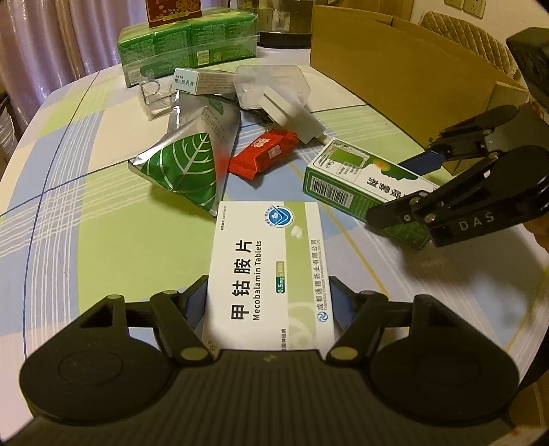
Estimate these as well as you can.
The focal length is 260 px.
Q1. What is the depth value of the spot at pixel (x=436, y=126) (cm)? Leave out the unit.
A1. 23.9

Q2. What distance is there between the spot at pixel (x=171, y=34) and the spot at pixel (x=436, y=126) (cm)? Leave out the unit.
A2. 43.0

Q3. Please determine how far apart the spot at pixel (x=325, y=46) and the spot at pixel (x=254, y=231) are. Measure in cm. Leave out the unit.
A3. 37.6

Q4. What is the depth value of the spot at pixel (x=423, y=160) (cm)? Leave out the unit.
A4. 18.5

